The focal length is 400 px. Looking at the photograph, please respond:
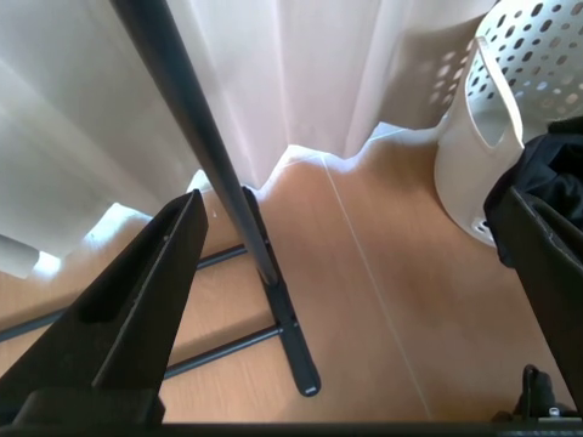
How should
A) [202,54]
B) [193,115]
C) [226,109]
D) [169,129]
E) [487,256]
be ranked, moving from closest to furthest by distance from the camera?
[193,115] → [202,54] → [226,109] → [169,129] → [487,256]

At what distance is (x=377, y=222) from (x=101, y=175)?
500mm

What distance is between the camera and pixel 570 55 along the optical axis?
0.695 m

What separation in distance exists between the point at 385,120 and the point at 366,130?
86 millimetres

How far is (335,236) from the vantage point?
797 mm

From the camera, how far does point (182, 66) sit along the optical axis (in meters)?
0.222

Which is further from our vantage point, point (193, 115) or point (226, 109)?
point (226, 109)

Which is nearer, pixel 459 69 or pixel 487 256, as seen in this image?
pixel 459 69

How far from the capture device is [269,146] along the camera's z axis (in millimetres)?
741

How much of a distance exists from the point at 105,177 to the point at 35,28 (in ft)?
0.905

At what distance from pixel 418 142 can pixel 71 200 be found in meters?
0.687

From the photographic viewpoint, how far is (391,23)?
54.1 centimetres

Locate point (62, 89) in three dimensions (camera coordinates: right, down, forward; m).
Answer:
(-0.253, -0.144, 0.464)

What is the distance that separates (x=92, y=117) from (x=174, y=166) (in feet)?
0.718

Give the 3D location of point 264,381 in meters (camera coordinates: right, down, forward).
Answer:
(-0.047, 0.284, 0.699)

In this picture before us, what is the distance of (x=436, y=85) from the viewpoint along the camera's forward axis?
0.712m

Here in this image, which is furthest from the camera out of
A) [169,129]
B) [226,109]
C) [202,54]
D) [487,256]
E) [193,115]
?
[487,256]

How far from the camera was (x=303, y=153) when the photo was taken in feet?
2.844

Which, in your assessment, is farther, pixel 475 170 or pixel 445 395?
pixel 445 395

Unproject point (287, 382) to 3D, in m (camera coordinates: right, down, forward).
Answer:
(-0.007, 0.286, 0.695)

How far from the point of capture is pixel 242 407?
26.98 inches

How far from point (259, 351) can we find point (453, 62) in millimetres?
606

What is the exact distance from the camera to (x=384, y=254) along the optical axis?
2.548ft
